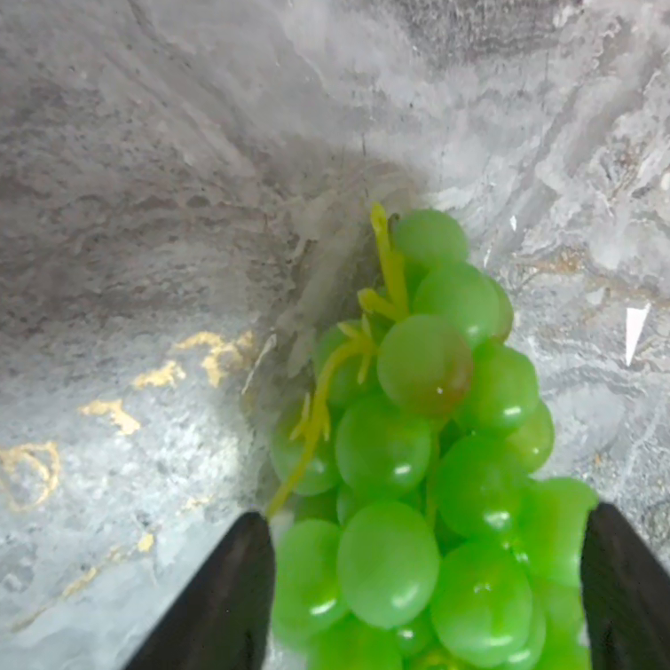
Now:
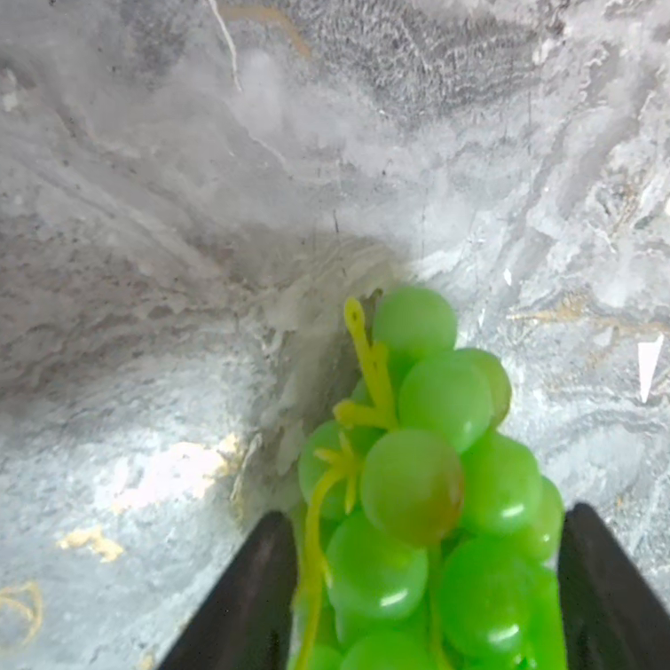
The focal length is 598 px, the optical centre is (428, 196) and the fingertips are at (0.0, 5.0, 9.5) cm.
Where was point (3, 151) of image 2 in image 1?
[76, 27]
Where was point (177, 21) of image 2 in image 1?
out of view
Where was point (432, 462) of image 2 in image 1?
[445, 345]
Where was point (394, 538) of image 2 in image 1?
[405, 410]
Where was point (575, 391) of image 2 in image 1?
[565, 344]
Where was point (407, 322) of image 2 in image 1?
[423, 238]
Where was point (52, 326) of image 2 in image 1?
[100, 198]
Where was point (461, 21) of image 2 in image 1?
out of view
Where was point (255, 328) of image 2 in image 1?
[281, 232]
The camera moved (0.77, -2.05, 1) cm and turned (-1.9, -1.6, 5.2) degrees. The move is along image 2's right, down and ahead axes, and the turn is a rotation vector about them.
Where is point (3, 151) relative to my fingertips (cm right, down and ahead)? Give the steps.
Match in image 1: (76, 27)
Lens distortion: small
With the camera's turn undone = (76, 27) rotated by (1.9, 1.6, -5.2) degrees = (81, 40)
Disparity in y = 40 - 151 = -111 px
Pixels from centre = 40 - 196 = -156 px
Depth = (focal length * move down - pixels from centre * move ahead) / disparity = (598 * (-2.05) - (-156) * 1) / (-111) = (-1225.9 - (-156)) / (-111) = -1069.9 / (-111) = 9.6 cm
Right of the camera = (x - centre x) * depth / focal length = (3 - 428) * 9.6 / 598 = -6.8 cm
Down from the camera = (y - centre y) * depth / focal length = (151 - 196) * 9.6 / 598 = -0.7 cm
Offset = (right, down, depth) - fingertips = (-6.8, -0.7, 9.6) - (0.0, 5.0, 9.5) = (-6.8, -5.7, 0.1) cm
Between the fingers? no
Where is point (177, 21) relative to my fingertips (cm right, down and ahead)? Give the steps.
Match in image 1: out of view, so can't triangulate
Depth ~ 11.3 cm
Right of the camera ~ -4.7 cm
Down from the camera ~ -3.1 cm
Offset = (right, down, depth) - fingertips = (-4.7, -3.1, 11.3) - (0.0, 5.0, 9.5) = (-4.7, -8.1, 1.8) cm
Between the fingers? no
